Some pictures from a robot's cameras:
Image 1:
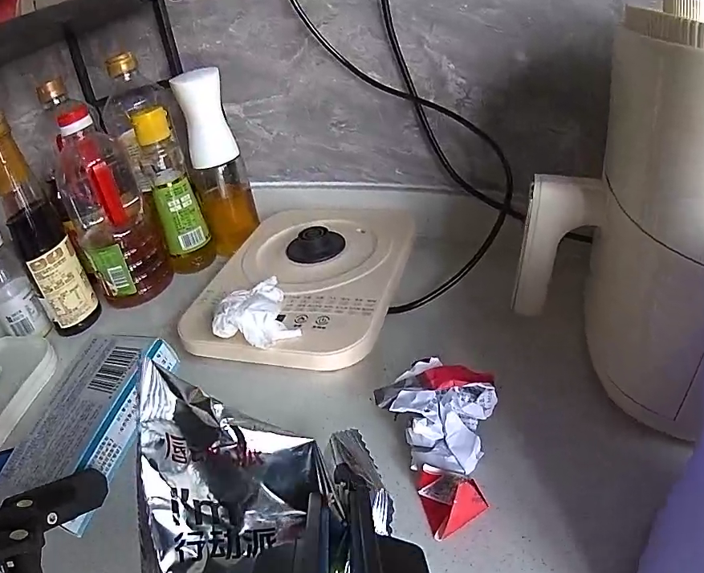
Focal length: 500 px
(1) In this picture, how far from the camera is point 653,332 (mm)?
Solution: 249 millimetres.
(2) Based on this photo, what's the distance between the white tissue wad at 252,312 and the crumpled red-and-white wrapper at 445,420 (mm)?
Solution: 167 millimetres.
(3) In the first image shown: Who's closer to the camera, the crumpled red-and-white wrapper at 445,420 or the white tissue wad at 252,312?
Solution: The crumpled red-and-white wrapper.
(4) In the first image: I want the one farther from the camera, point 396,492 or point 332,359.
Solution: Point 332,359.
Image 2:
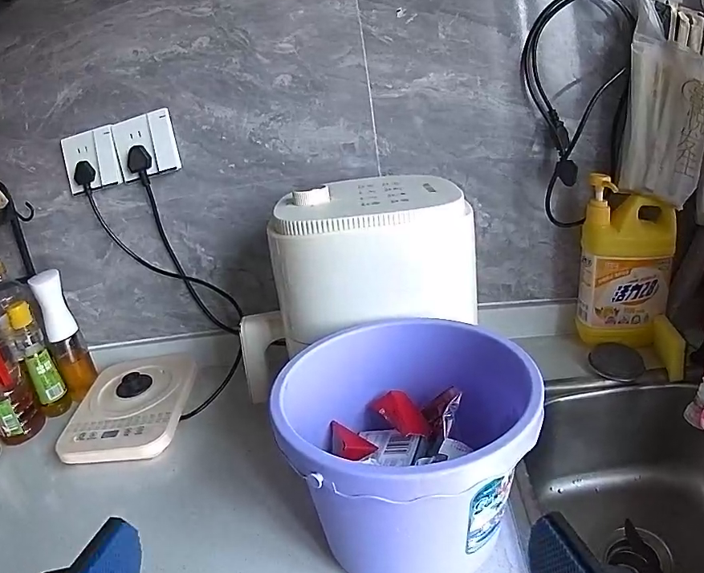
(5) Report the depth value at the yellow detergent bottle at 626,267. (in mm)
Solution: 583 millimetres.
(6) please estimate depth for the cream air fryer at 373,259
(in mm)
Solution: 426 millimetres.
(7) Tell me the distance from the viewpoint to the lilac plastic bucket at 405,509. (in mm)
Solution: 276 millimetres.
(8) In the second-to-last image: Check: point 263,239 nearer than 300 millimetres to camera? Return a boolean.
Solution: False
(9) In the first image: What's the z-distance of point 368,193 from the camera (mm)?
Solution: 520 millimetres.
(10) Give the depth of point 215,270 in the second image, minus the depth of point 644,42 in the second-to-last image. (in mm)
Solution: 487 millimetres.
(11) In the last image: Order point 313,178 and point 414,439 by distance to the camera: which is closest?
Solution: Point 414,439.
